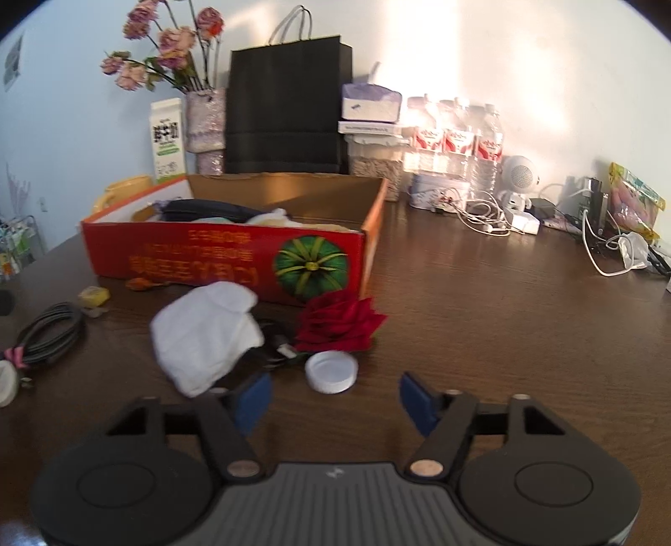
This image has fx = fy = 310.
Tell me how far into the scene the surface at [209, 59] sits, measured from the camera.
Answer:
Approx. 48.8 centimeters.
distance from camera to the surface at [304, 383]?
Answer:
Approx. 19.2 centimeters.
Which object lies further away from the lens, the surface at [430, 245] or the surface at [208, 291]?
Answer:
The surface at [430, 245].
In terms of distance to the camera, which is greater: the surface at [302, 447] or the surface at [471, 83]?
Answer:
The surface at [471, 83].
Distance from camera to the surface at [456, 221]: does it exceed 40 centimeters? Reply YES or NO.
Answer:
YES.
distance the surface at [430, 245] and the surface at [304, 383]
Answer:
Approx. 27.6 centimeters.
